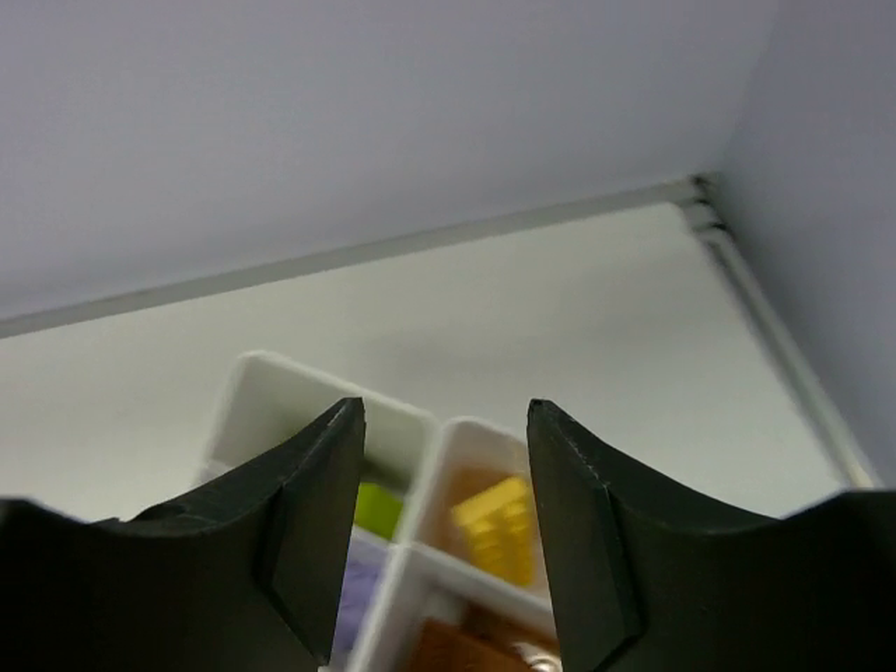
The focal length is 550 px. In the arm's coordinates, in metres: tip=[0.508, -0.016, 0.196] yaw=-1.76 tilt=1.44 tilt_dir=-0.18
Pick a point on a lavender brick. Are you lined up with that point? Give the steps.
Lavender brick: at (352, 604)
Going straight down, the gripper lands at: (461, 509)
Offset right in the image ≈ -0.056 m
Offset up in the image ≈ -0.029 m
Image right, in the arm's axes = (cos(yaw), sin(yaw)) = (cos(-1.76), sin(-1.76)) = (-0.188, -0.982)
Image up, in the arm's axes = (-sin(yaw), cos(yaw)) = (0.982, -0.188)
Move = offset right · image right + offset up · image up = -0.056 · (-0.188, -0.982) + (-0.029) · (0.982, -0.188) = (-0.018, 0.060) m
New position = tip + move = (0.508, -0.016) + (-0.018, 0.060) = (0.490, 0.044) m
Length of the move = √((-0.018)² + 0.060²) = 0.063 m
Lined up (within 0.02 m)? 0.063 ≥ 0.02, so no
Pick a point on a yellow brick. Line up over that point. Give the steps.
Yellow brick: at (497, 525)
Going straight down, the gripper lands at: (461, 509)
Offset right in the image ≈ 0.014 m
Offset up in the image ≈ -0.005 m
Image right, in the arm's axes = (cos(yaw), sin(yaw)) = (cos(-1.76), sin(-1.76)) = (-0.188, -0.982)
Image up, in the arm's axes = (-sin(yaw), cos(yaw)) = (0.982, -0.188)
Move = offset right · image right + offset up · image up = 0.014 · (-0.188, -0.982) + (-0.005) · (0.982, -0.188) = (-0.008, -0.013) m
New position = tip + move = (0.508, -0.016) + (-0.008, -0.013) = (0.500, -0.029) m
Length of the move = √((-0.008)² + (-0.013)²) = 0.015 m
Already lined up (within 0.02 m)? 0.015 < 0.02, so yes
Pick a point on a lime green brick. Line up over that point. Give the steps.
Lime green brick: at (375, 508)
Going straight down, the gripper lands at: (461, 509)
Offset right in the image ≈ -0.044 m
Offset up in the image ≈ 0.012 m
Image right, in the arm's axes = (cos(yaw), sin(yaw)) = (cos(-1.76), sin(-1.76)) = (-0.188, -0.982)
Image up, in the arm's axes = (-sin(yaw), cos(yaw)) = (0.982, -0.188)
Move = offset right · image right + offset up · image up = -0.044 · (-0.188, -0.982) + 0.012 · (0.982, -0.188) = (0.020, 0.041) m
New position = tip + move = (0.508, -0.016) + (0.020, 0.041) = (0.528, 0.025) m
Length of the move = √(0.020² + 0.041²) = 0.046 m
Already lined up (within 0.02 m)? 0.046 ≥ 0.02, so no
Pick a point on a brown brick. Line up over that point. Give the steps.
Brown brick: at (448, 651)
Going straight down, the gripper lands at: (461, 509)
Offset right in the image ≈ -0.011 m
Offset up in the image ≈ -0.047 m
Image right, in the arm's axes = (cos(yaw), sin(yaw)) = (cos(-1.76), sin(-1.76)) = (-0.188, -0.982)
Image up, in the arm's axes = (-sin(yaw), cos(yaw)) = (0.982, -0.188)
Move = offset right · image right + offset up · image up = -0.011 · (-0.188, -0.982) + (-0.047) · (0.982, -0.188) = (-0.044, 0.020) m
New position = tip + move = (0.508, -0.016) + (-0.044, 0.020) = (0.464, 0.004) m
Length of the move = √((-0.044)² + 0.020²) = 0.048 m
Already lined up (within 0.02 m)? 0.048 ≥ 0.02, so no
